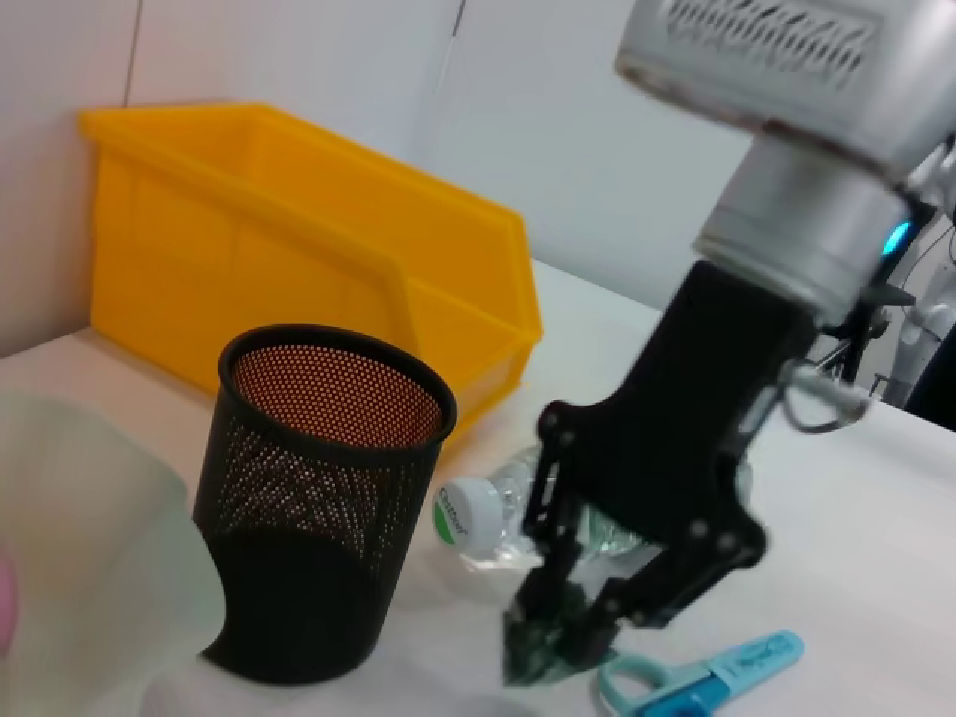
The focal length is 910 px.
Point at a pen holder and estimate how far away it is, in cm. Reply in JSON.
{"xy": [333, 421], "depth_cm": 35.6}
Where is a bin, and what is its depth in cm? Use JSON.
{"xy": [244, 217], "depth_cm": 41.7}
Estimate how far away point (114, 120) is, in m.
0.445
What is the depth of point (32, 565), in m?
0.320
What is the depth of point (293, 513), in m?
0.293
